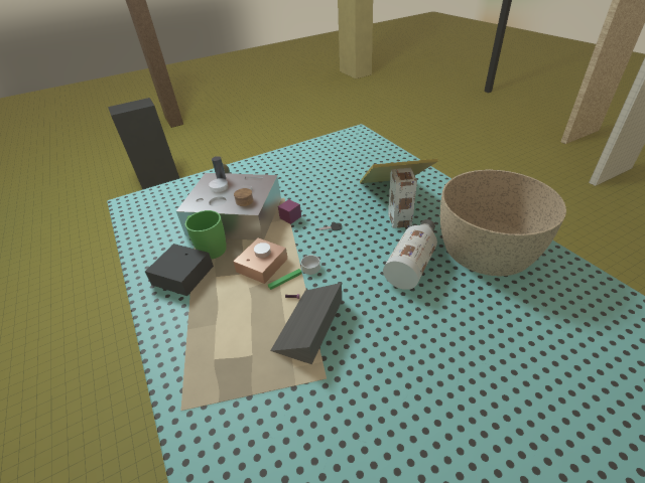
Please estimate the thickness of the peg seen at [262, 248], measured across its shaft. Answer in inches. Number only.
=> 1.3
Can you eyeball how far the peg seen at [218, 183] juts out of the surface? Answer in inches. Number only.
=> 0.5
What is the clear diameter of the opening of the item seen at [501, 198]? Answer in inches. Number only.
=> 8.3
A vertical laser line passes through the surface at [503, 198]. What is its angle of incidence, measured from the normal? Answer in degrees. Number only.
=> 80
